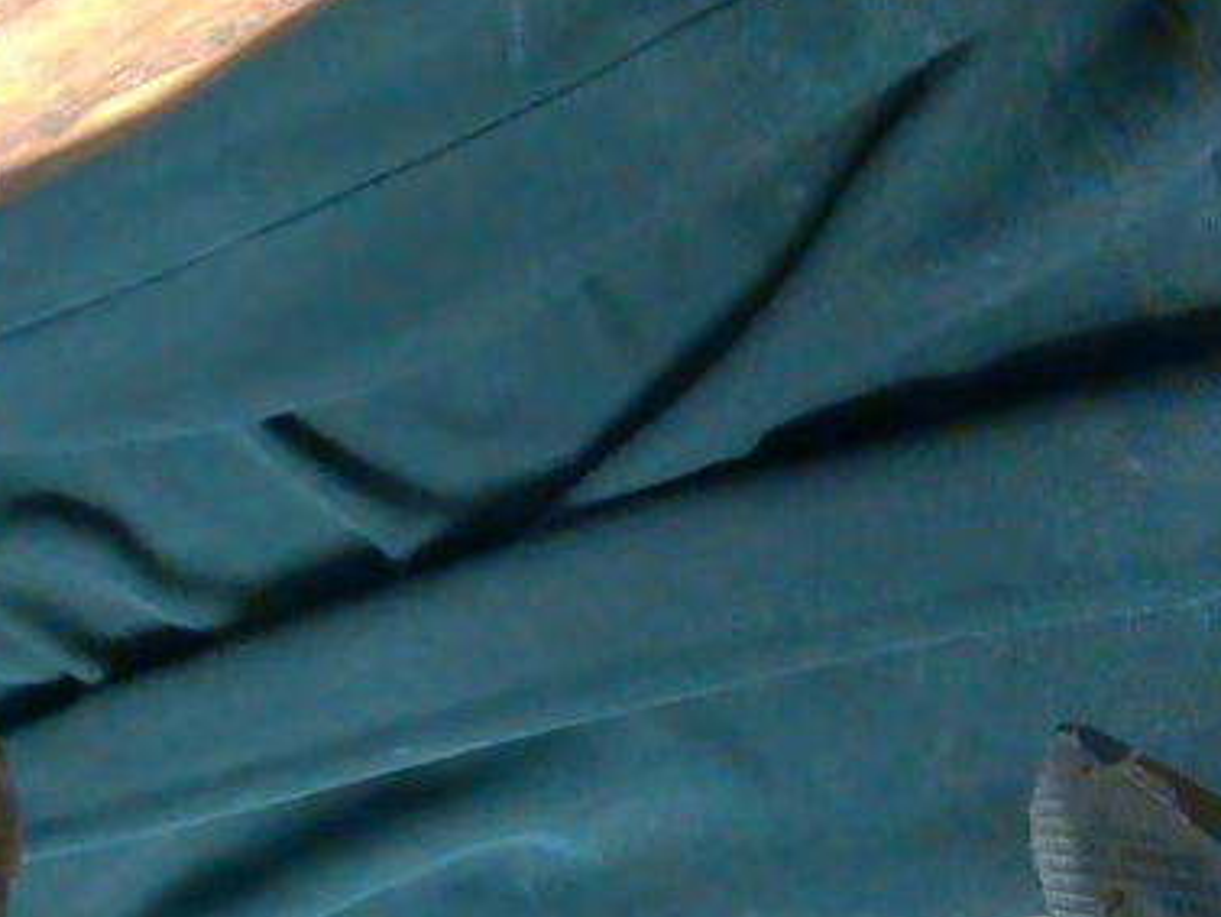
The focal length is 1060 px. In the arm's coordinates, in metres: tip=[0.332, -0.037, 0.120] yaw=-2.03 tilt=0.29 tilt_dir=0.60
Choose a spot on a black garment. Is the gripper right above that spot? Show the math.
Black garment: pixel (665, 409)
Spot straight below the gripper: (678, 437)
Gap right in the picture ≈ -0.004 m
Gap up in the picture ≈ 0.005 m
Picture right, in the arm's axes = (cos(yaw), sin(yaw)) = (cos(-2.03), sin(-2.03)) = (-0.443, -0.896)
Picture up, in the arm's axes = (-sin(yaw), cos(yaw)) = (0.896, -0.443)
Move = gap right × picture right + gap up × picture up = -0.004 × (-0.443, -0.896) + 0.005 × (0.896, -0.443) = (0.006, 0.001) m
Goal = tip + move = (0.332, -0.037) + (0.006, 0.001) = (0.338, -0.036) m
Distance to move = √(0.006² + 0.001²) = 0.006 m
Lined up (within 0.02 m)? 0.006 < 0.02, so yes
